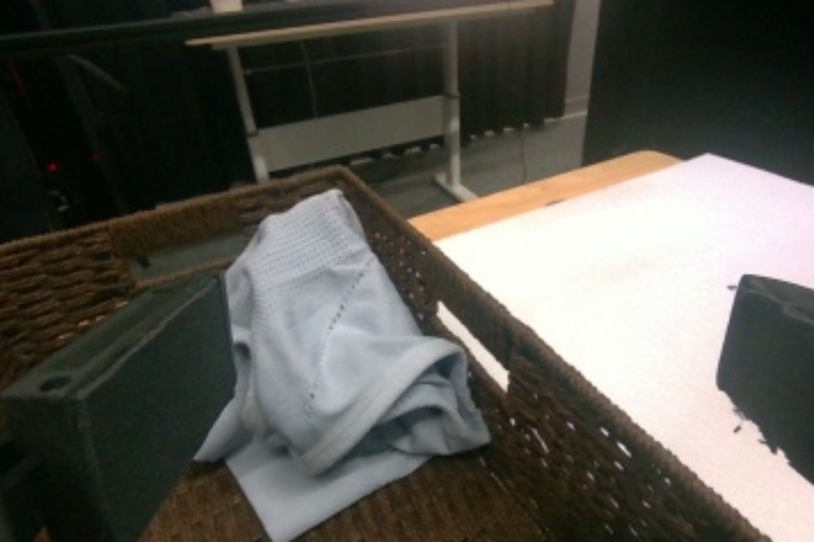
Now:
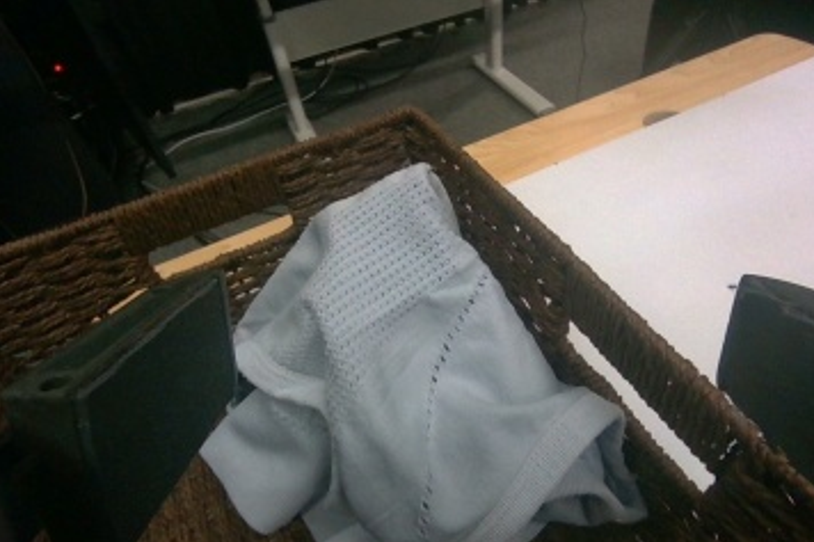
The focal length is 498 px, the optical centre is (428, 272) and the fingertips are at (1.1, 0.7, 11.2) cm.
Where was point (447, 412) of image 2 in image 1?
[336, 344]
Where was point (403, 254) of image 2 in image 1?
[315, 241]
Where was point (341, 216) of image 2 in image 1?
[276, 219]
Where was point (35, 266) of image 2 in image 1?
[42, 258]
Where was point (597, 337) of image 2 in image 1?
[453, 306]
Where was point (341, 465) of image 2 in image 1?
[256, 374]
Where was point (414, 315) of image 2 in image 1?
[320, 282]
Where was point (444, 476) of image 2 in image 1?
[328, 380]
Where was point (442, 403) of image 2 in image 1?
[333, 339]
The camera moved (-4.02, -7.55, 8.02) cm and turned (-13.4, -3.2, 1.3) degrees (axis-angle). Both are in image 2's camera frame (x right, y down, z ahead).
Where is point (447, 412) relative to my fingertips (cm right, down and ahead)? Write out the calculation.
Match in image 1: (336, 344)
Lens distortion: small
Corrected for the turn = (336, 344) rotated by (13.4, 3.2, -1.3) degrees = (365, 229)
Disparity in y = 229 - 412 = -183 px
Pixels from centre = 229 - 272 = -43 px
Depth = (focal length * move down - pixels from centre * move ahead) / disparity = (498 * (-7.55) - (-43) * 8.02) / (-183) = (-3759.9 - (-344.86)) / (-183) = -3415.04 / (-183) = 18.7 cm
Right of the camera = (x - centre x) * depth / focal length = (447 - 428) * 18.7 / 498 = 0.7 cm
Down from the camera = (y - centre y) * depth / focal length = (412 - 272) * 18.7 / 498 = 5.3 cm
Offset = (right, down, depth) - fingertips = (0.7, 5.3, 18.7) - (1.1, 0.7, 11.2) = (-0.4, 4.6, 7.5) cm
Between the fingers? no
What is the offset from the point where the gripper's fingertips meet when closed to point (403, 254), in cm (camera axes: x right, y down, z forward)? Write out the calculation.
Match in image 1: (315, 241)
Lens distortion: small
Corrected for the turn = (315, 241) rotated by (13.4, 3.2, -1.3) degrees = (338, 124)
Disparity in y = 124 - 254 = -130 px
Pixels from centre = 124 - 272 = -148 px
Depth = (focal length * move down - pixels from centre * move ahead) / disparity = (498 * (-7.55) - (-148) * 8.02) / (-130) = (-3759.9 - (-1186.96)) / (-130) = -2572.94 / (-130) = 19.8 cm
Right of the camera = (x - centre x) * depth / focal length = (403 - 428) * 19.8 / 498 = -1.0 cm
Down from the camera = (y - centre y) * depth / focal length = (254 - 272) * 19.8 / 498 = -0.7 cm
Offset = (right, down, depth) - fingertips = (-1.0, -0.7, 19.8) - (1.1, 0.7, 11.2) = (-2.1, -1.4, 8.6) cm
Between the fingers? no
